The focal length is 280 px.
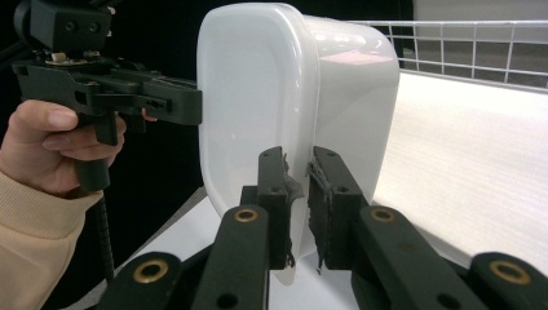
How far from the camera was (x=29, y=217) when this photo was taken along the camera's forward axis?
9.78 inches

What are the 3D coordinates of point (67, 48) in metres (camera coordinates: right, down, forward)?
(-0.149, -0.077, 0.202)

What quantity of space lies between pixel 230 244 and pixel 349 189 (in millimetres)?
36

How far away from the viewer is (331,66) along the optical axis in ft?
0.390

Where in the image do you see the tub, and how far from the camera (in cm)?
(259, 97), 14.1 cm

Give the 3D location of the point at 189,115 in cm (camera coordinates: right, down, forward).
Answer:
(-5.6, -2.6, 18.6)

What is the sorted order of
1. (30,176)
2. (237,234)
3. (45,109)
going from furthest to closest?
(30,176) > (45,109) > (237,234)

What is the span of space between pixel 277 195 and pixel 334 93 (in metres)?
0.067

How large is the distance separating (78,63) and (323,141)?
18.7cm

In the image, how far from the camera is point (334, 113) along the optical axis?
128 millimetres

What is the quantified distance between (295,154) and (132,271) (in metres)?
0.071

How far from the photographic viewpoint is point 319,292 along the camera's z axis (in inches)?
14.59

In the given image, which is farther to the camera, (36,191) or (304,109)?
(36,191)

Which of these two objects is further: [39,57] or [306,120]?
[39,57]

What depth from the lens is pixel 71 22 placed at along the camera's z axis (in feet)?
0.648

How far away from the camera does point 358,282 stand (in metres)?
0.073

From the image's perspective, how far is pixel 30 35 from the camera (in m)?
0.189

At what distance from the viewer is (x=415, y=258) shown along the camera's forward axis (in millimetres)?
54
